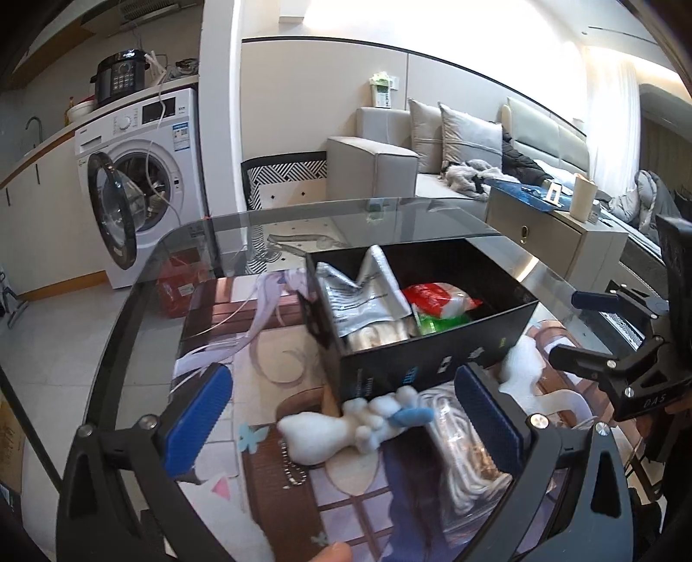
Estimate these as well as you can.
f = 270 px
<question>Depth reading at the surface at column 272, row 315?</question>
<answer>10.6 inches</answer>
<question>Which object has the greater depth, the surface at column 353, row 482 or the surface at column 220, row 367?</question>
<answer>the surface at column 353, row 482</answer>
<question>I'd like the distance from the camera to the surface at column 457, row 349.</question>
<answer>6.7 inches</answer>
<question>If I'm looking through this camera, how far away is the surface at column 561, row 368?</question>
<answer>5.1 inches</answer>
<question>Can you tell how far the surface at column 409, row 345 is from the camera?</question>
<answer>5.9 inches</answer>
